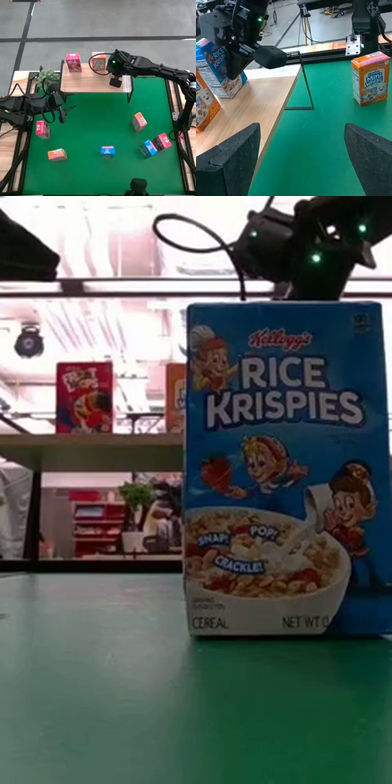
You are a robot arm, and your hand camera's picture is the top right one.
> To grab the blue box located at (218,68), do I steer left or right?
Left
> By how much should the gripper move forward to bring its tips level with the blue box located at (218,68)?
26.3 centimeters
